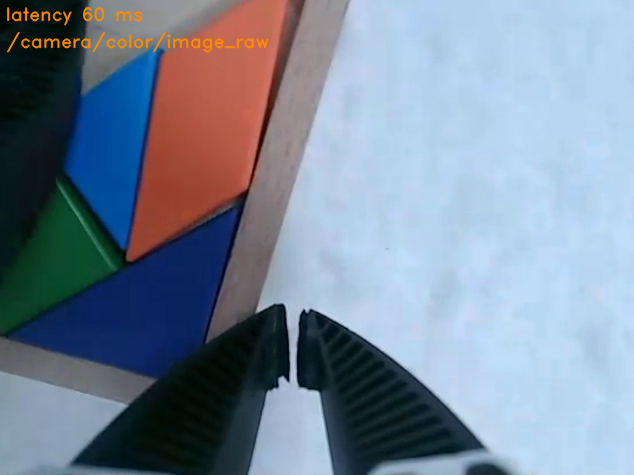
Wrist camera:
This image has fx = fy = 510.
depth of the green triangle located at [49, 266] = 125 millimetres
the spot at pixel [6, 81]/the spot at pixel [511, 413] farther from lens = the spot at pixel [511, 413]
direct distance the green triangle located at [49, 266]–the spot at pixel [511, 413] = 127 millimetres
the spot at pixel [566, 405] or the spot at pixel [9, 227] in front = the spot at pixel [9, 227]
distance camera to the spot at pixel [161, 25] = 123 millimetres
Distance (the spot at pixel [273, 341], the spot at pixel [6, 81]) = 72 millimetres
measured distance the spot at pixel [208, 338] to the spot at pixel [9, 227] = 56 millimetres
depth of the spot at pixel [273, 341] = 117 millimetres
